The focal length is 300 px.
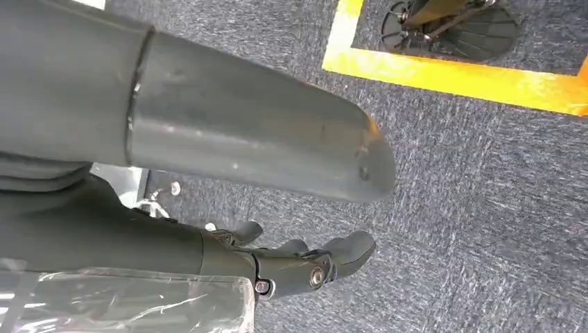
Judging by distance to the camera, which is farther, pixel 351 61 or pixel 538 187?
pixel 351 61

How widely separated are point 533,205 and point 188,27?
927 mm

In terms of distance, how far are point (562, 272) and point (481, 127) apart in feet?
0.833

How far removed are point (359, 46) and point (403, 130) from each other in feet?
0.642

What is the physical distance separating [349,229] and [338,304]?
17.3 cm

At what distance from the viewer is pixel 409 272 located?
57.8cm

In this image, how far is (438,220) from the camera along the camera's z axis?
1.797 feet

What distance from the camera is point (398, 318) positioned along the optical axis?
59.1cm

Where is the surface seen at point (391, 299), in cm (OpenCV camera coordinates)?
(19.4, 26.2, 59.8)

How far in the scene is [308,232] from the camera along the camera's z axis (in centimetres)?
68.8

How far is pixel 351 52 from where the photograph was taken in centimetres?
62.2

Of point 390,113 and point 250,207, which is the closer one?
point 390,113

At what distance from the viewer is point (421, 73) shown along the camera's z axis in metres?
0.554

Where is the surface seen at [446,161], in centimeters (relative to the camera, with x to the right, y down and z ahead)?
(27.3, -1.2, 53.7)

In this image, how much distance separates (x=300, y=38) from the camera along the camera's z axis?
0.683 metres

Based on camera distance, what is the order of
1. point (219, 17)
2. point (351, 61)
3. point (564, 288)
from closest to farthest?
1. point (564, 288)
2. point (351, 61)
3. point (219, 17)

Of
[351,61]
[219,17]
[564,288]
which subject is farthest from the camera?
[219,17]

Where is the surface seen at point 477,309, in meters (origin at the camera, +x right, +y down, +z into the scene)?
(0.321, 0.247, 0.522)

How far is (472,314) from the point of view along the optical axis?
0.526m

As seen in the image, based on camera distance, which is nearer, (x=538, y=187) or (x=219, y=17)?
(x=538, y=187)

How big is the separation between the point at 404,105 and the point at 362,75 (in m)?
0.108

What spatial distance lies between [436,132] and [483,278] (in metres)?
0.266

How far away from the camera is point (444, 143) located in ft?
1.762
